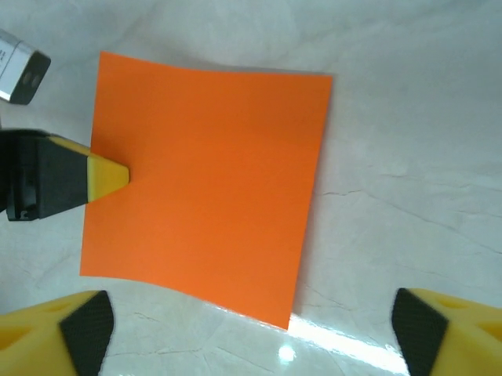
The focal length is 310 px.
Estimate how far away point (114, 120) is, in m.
0.265
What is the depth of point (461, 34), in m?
0.193
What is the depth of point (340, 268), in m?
0.224
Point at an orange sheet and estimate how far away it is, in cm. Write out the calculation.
Location: (218, 146)
Edge pixels: (188, 293), (215, 71)
Span in pixels = sqrt((215 - 188)^2 + (293 - 71)^2) = 224 px
Real span ≈ 19.8 cm
Distance from the camera = focal length * real span / span in pixels = 310 * 19.8 / 224 = 27.4 cm
